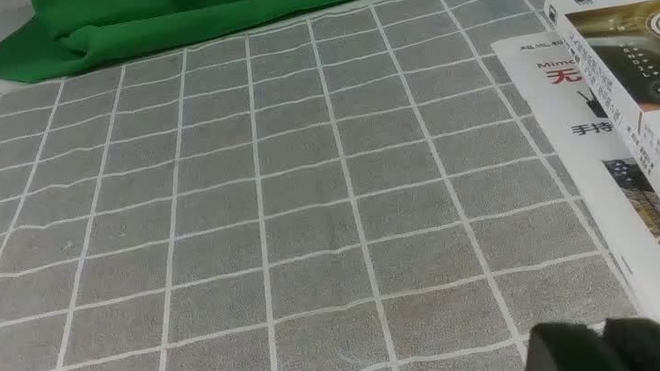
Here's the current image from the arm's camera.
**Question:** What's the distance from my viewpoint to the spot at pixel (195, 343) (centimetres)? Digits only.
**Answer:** 33.9

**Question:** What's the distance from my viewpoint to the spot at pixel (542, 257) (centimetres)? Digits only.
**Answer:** 33.9

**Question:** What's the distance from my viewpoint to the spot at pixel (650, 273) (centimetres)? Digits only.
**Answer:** 32.0

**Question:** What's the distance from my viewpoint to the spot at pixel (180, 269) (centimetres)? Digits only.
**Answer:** 38.1

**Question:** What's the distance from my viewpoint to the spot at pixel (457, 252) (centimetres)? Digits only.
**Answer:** 35.2

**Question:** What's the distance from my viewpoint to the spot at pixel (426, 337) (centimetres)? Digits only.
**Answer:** 31.6

